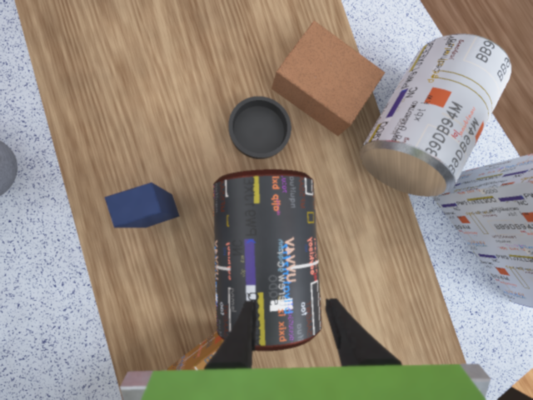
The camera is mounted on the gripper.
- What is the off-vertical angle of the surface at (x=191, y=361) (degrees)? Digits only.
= 0
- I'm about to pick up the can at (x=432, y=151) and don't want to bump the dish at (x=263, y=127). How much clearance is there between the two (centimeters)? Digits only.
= 6.0
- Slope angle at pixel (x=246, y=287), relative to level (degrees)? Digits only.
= 28
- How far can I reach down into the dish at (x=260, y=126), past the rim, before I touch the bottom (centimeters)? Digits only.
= 1.0
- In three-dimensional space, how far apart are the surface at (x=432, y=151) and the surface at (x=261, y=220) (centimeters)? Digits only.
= 12.5
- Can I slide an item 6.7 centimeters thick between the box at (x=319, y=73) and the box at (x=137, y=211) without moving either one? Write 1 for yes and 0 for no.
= 1
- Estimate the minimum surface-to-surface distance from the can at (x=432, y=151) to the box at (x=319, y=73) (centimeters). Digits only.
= 1.5
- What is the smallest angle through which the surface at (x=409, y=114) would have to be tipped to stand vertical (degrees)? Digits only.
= 43
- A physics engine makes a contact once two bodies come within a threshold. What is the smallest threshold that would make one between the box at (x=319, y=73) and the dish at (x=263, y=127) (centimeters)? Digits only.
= 1.3
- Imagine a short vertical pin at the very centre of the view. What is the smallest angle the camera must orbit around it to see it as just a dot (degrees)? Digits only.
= 9
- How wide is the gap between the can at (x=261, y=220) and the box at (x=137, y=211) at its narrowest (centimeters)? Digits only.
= 3.0
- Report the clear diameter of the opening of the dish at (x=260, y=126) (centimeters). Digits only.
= 4.7
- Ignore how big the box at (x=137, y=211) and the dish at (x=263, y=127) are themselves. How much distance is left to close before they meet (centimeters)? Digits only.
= 6.6
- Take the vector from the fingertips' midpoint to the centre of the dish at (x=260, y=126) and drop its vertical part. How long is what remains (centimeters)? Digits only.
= 12.2
